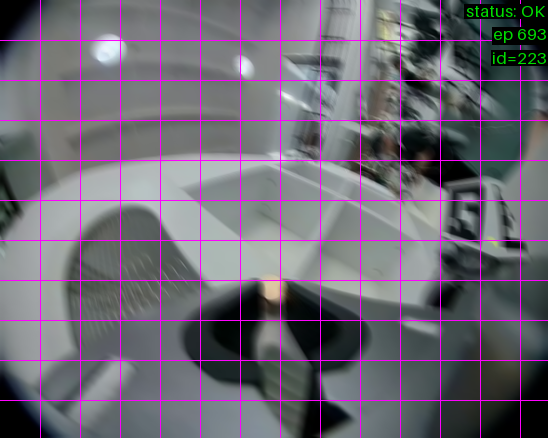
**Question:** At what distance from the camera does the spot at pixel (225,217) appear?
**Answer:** 47 centimetres

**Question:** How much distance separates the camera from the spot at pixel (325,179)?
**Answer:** 69 centimetres

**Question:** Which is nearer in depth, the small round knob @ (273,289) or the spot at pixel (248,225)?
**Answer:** the small round knob @ (273,289)

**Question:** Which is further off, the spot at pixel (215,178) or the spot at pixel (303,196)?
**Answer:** the spot at pixel (303,196)

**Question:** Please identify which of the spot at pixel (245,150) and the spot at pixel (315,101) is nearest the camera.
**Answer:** the spot at pixel (315,101)

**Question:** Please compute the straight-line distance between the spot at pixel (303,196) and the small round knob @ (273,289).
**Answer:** 44 centimetres

